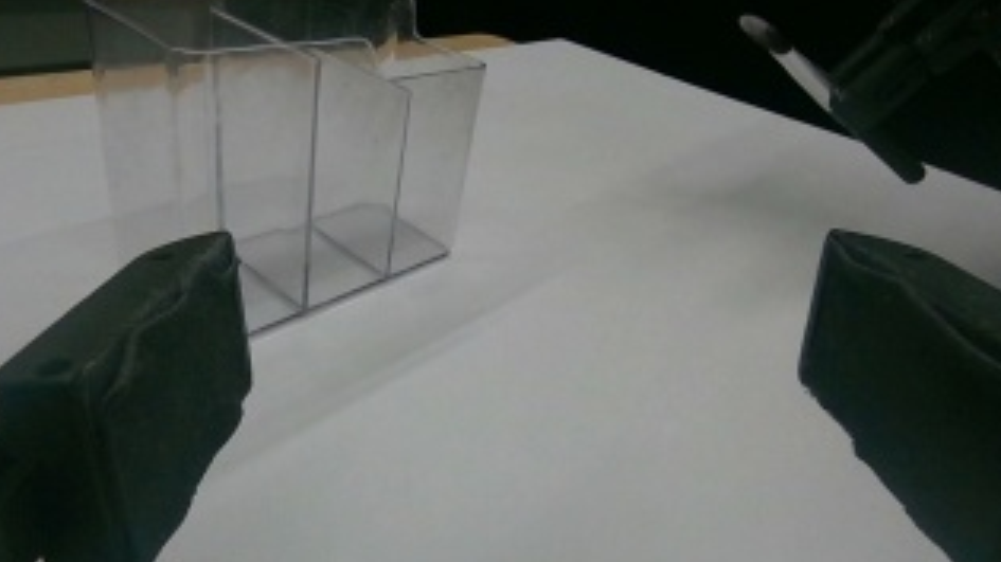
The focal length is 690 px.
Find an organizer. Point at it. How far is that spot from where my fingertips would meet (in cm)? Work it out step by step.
Where the fingertips would meet: at (507, 265), depth: about 10.8 cm
Organizer: at (287, 112), depth: about 21.0 cm
Ahead = object depth - fingertip depth = 21.0 - 10.8 = 10.2 cm
Right of the fingertips: about -6.2 cm
Down from the fingertips: about -5.1 cm
Straight-line distance = sqrt(ahead^2 + right^2 + down^2) = sqrt(10.2^2 + (-6.2)^2 + (-5.1)^2) = 13.0 cm
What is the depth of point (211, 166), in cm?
20.3
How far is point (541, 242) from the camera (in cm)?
34.3
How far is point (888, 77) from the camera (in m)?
0.330
